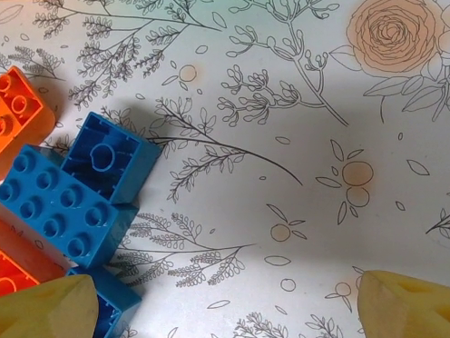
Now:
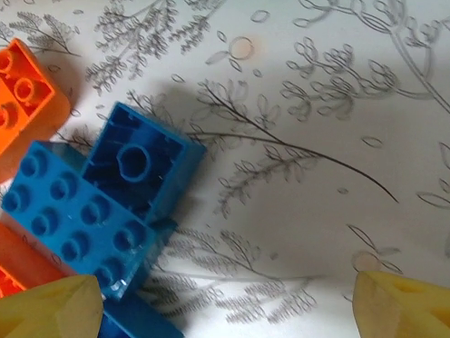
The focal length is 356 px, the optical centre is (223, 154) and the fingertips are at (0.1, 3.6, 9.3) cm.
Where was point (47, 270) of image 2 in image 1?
[32, 251]
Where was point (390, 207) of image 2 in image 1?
[297, 189]
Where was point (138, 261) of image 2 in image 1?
[104, 234]
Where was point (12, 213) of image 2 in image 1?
[5, 202]
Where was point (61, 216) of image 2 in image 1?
[44, 202]
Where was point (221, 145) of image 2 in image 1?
[172, 146]
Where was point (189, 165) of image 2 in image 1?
[147, 161]
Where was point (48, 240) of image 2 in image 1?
[33, 222]
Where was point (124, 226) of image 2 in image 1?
[94, 206]
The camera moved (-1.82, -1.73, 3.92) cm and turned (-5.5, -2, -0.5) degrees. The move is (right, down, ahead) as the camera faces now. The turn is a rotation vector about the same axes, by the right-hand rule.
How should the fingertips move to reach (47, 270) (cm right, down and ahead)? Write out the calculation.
Same point in image 1: (32, 251)
Lens distortion: small
Without the rotation = (32, 251) rotated by (5.5, 2, 0.5) degrees = (51, 212)
Disparity in y = 212 - 270 = -58 px
Pixels from centre = 212 - 154 = 58 px
Depth = (focal length * move down - pixels from centre * move ahead) / disparity = (356 * (-1.73) - 58 * 3.92) / (-58) = (-615.88 - 227.36) / (-58) = -843.24 / (-58) = 14.5 cm
Right of the camera = (x - centre x) * depth / focal length = (47 - 223) * 14.5 / 356 = -7.2 cm
Down from the camera = (y - centre y) * depth / focal length = (270 - 154) * 14.5 / 356 = 4.7 cm
Offset = (right, down, depth) - fingertips = (-7.2, 4.7, 14.5) - (0.1, 3.6, 9.3) = (-7.3, 1.1, 5.2) cm
Would the fingertips close on that exact spot? no
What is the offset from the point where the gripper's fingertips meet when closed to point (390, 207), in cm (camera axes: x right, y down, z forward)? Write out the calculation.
Same point in image 1: (297, 189)
Lens distortion: small
Without the rotation = (297, 189) rotated by (5.5, 2, 0.5) degrees = (310, 156)
Disparity in x = 310 - 390 = -80 px
Pixels from centre = 310 - 223 = 87 px
Depth = (focal length * move right - pixels from centre * move ahead) / disparity = (356 * (-1.82) - 87 * 3.92) / (-80) = (-647.92 - 341.04) / (-80) = -988.96 / (-80) = 12.4 cm
Right of the camera = (x - centre x) * depth / focal length = (390 - 223) * 12.4 / 356 = 5.8 cm
Down from the camera = (y - centre y) * depth / focal length = (207 - 154) * 12.4 / 356 = 1.8 cm
Offset = (right, down, depth) - fingertips = (5.8, 1.8, 12.4) - (0.1, 3.6, 9.3) = (5.7, -1.8, 3.1) cm
Would the fingertips close on that exact spot? no
